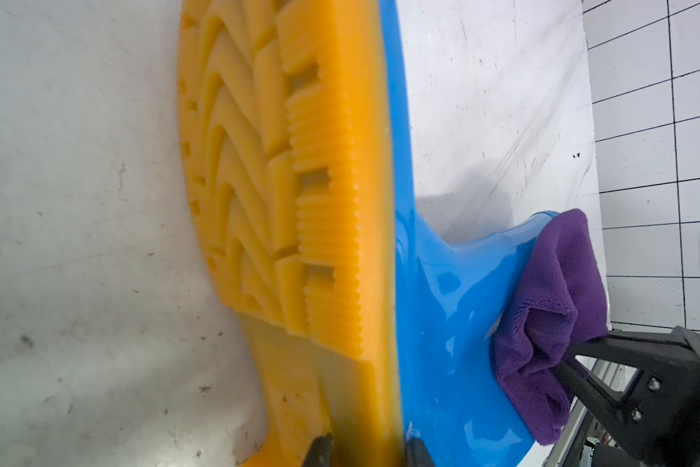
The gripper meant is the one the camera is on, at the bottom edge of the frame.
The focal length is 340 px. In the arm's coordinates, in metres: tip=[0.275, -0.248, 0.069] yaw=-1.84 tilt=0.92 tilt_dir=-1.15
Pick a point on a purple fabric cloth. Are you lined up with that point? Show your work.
Purple fabric cloth: pixel (554, 313)
Where the gripper would land if lowered vertically: (258, 403)
Gap right in the picture ~ 0.158 m
Gap up in the picture ~ 0.025 m
Picture right, in the arm's axes = (cos(yaw), sin(yaw)) = (cos(-1.84), sin(-1.84)) = (-0.266, -0.964)
Picture up, in the arm's axes = (-sin(yaw), cos(yaw)) = (0.964, -0.266)
Move = gap right * picture right + gap up * picture up = 0.158 * (-0.266, -0.964) + 0.025 * (0.964, -0.266) = (-0.018, -0.159) m
Target = tip + move = (0.275, -0.248) + (-0.018, -0.159) = (0.257, -0.407) m
Length of the move = sqrt((-0.018)**2 + (-0.159)**2) = 0.160 m
Lined up (within 0.02 m)? 0.160 >= 0.02, so no
